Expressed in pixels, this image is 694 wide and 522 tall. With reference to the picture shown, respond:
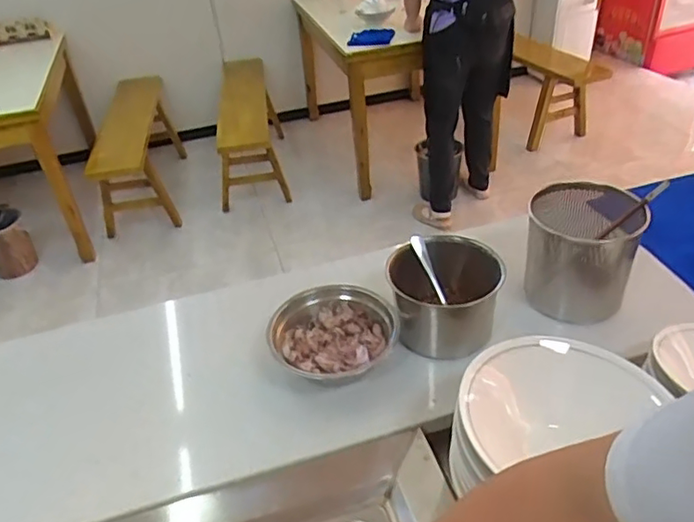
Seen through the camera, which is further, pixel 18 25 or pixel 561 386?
pixel 18 25

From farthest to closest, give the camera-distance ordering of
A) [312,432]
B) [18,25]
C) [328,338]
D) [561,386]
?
[18,25]
[328,338]
[312,432]
[561,386]

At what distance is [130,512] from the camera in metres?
0.637

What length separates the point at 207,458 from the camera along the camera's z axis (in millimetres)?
676

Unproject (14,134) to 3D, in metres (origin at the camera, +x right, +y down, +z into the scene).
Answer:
(-1.172, -0.445, 2.074)

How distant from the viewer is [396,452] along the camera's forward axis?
27.40 inches

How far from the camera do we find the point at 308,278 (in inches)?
38.56

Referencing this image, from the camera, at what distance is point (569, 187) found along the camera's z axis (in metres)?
0.844

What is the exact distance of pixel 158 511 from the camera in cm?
64.3

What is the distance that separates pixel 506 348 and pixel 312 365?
24.8 centimetres

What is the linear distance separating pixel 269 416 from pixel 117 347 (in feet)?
0.907

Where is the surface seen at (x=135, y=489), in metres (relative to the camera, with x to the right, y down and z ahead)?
(-0.240, 0.258, 0.666)

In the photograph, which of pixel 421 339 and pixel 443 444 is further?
pixel 421 339

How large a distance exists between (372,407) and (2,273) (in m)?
2.157

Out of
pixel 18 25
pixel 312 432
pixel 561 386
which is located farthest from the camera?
pixel 18 25

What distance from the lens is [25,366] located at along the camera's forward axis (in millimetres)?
828

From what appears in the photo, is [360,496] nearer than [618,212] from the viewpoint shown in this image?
Yes

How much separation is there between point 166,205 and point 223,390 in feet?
6.863

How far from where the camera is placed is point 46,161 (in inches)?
87.36

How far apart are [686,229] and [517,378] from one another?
1.657ft

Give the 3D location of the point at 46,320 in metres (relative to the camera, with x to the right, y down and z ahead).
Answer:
(-1.169, 0.231, 2.288)

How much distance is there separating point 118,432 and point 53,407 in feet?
0.381

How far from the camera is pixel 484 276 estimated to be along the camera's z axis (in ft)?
2.752
